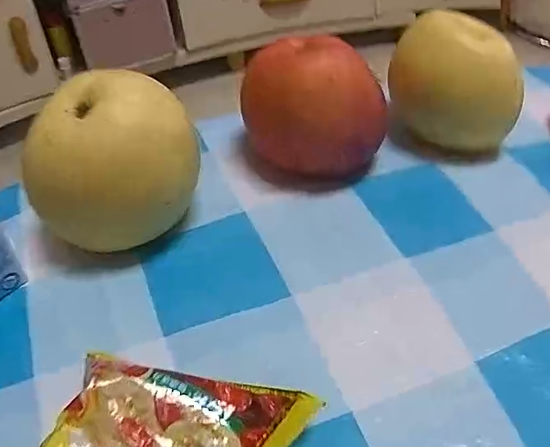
Prompt: Please report the distance between the lens and pixel x=38, y=300. Reply in plain English.
Response: The camera is 20.8 cm from pixel x=38, y=300.

Prompt: Find which of pixel x=264, y=26 and pixel x=36, y=47 lies farther from the camera. Reply in plain English.
Response: Looks like pixel x=264, y=26.

Prompt: Estimate the distance between the camera and pixel x=490, y=36. Reply in plain English.
Response: It's about 25.0 cm away.

Prompt: Pixel x=379, y=134 is how far from the camera? Reply in plain English.
Response: It's roughly 24.8 cm from the lens.

Prompt: Kindly provide the distance between pixel x=463, y=404 and pixel x=132, y=107. Reply in plain English.
Response: Straight line: 17.2 cm.

Prompt: Depth of pixel x=132, y=107 from the viewer? Reply in plain English.
Response: Close to 19.7 cm.

Prompt: How far apart, point to point, are pixel x=379, y=134 and pixel x=264, y=26? Reply in plain English.
Response: approx 108.5 cm

Prompt: Give an estimate of the distance between pixel x=490, y=36 and pixel x=36, y=47. Reply in plain English.
Response: Straight line: 105.7 cm.

